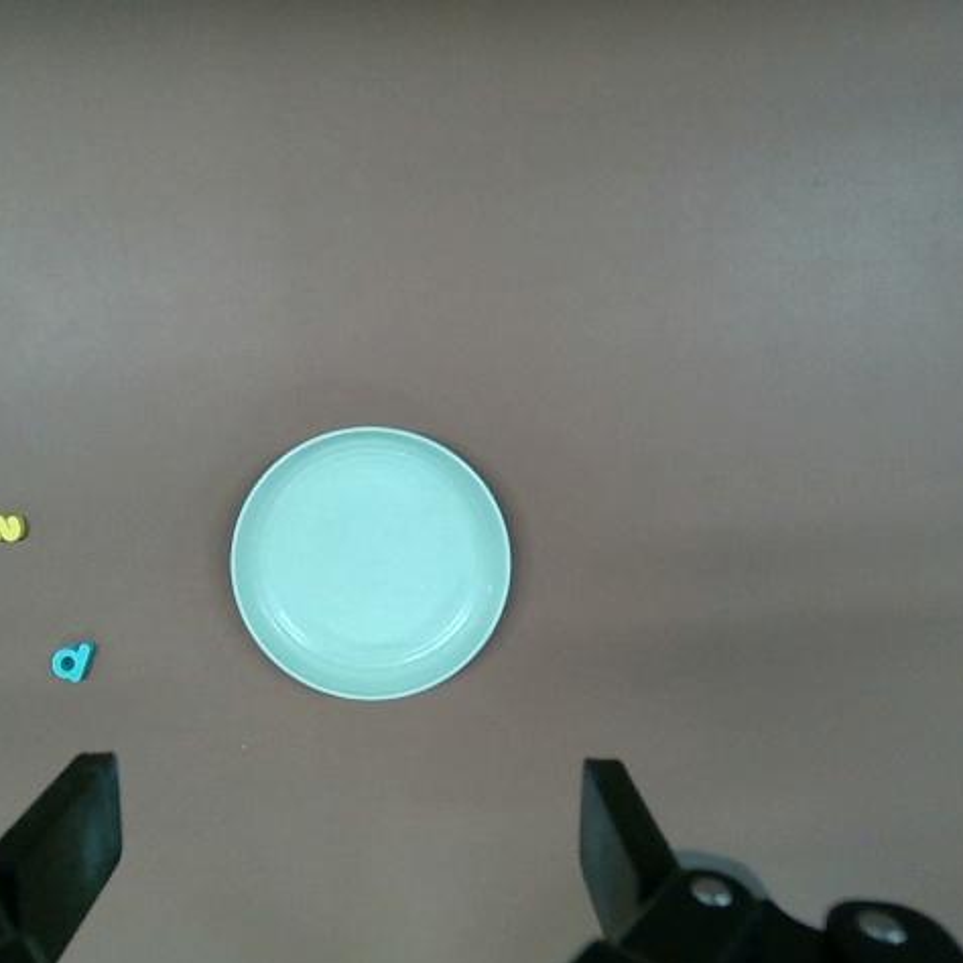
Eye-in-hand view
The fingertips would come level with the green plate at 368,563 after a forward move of 41 cm.
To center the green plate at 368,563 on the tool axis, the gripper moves 2 cm to the left and 4 cm down.
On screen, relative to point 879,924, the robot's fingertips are higher.
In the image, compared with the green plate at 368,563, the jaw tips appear lower.
